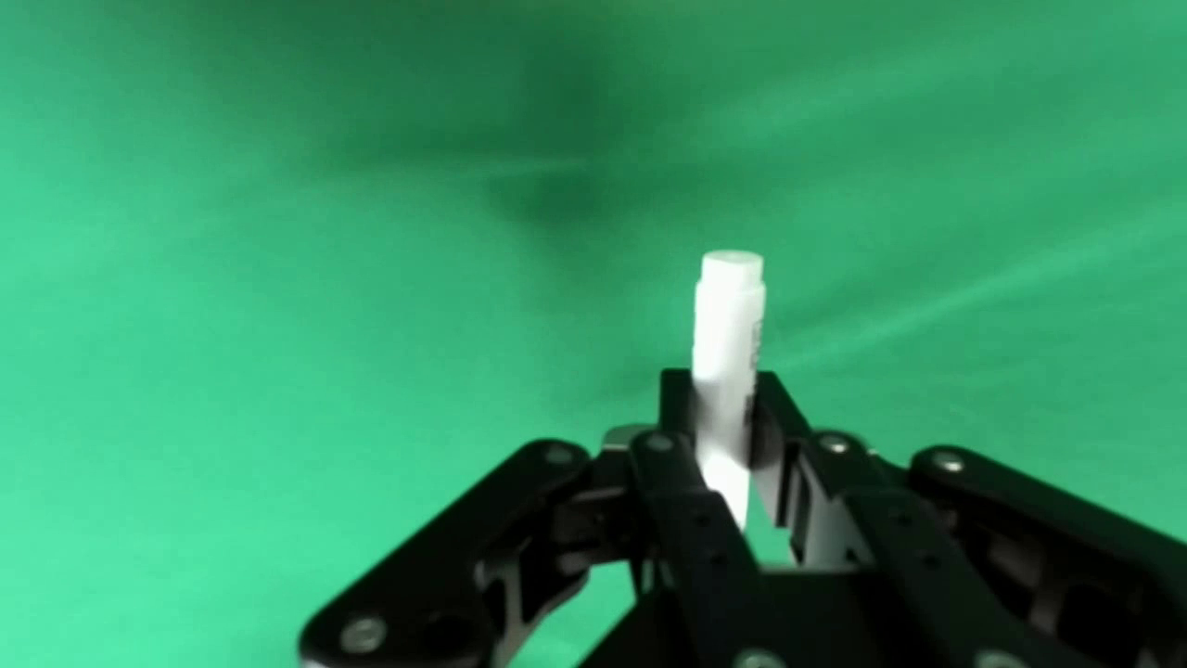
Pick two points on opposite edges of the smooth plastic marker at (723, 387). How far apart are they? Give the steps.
Real size ≈ 1.4 cm
Endpoints: (693, 386), (754, 389)
Apparent size = √((754 − 693)² + (389 − 386)²) = 61 px
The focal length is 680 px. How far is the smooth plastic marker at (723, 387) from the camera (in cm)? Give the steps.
Depth = focal length × real size / apparent size = 680 × 1.4 / 61 = 15.6 cm
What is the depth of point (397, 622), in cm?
8.4
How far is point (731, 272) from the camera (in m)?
0.15
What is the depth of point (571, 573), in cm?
12.2
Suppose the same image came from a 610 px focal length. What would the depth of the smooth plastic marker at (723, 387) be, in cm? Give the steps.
Depth = focal length × real size / apparent size = 610 × 1.4 / 61 = 14.0 cm
